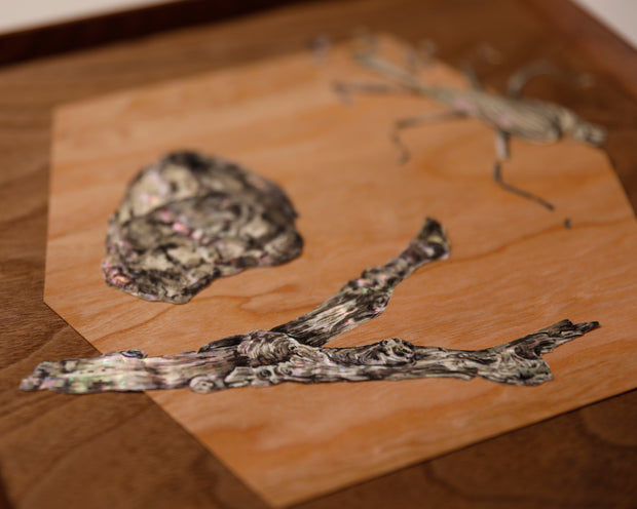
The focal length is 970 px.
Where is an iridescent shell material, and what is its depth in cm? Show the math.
Location: (196, 227)
Opposite edges: (106, 249), (291, 204)
Size in the image = √((291 - 106)² + (249 - 204)²) = 190 px
Physical size ≈ 4.3 cm
Distance = focal length · physical size / size in the image = 970 · 4.3 / 190 = 22.0 cm
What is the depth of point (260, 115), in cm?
25.3
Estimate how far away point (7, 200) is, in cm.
23.0
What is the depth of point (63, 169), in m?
0.238
